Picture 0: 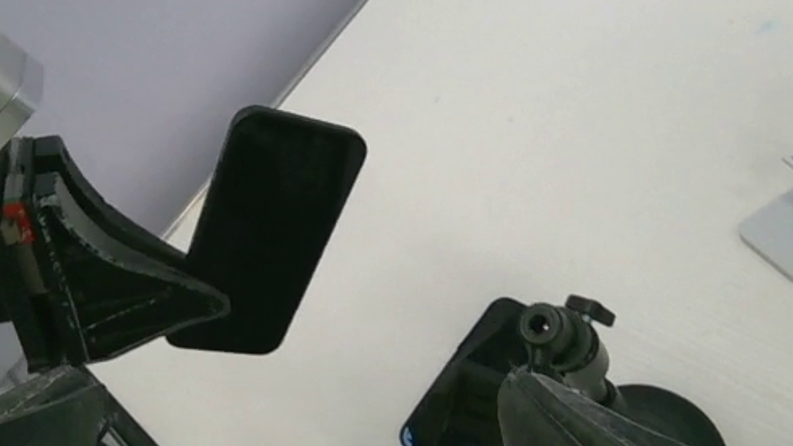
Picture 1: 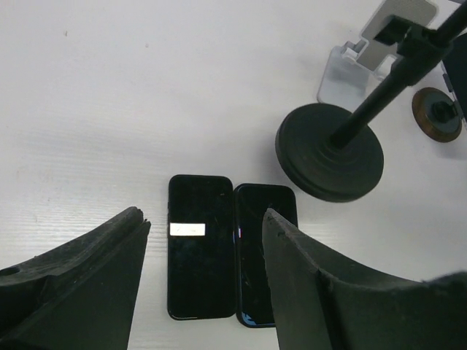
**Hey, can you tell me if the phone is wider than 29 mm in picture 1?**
Yes

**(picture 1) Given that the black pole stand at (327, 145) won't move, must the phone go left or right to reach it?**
Right

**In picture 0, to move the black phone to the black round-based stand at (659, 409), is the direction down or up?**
Down

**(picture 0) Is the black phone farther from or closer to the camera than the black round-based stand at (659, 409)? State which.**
Closer

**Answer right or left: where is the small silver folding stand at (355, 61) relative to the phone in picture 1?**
Right

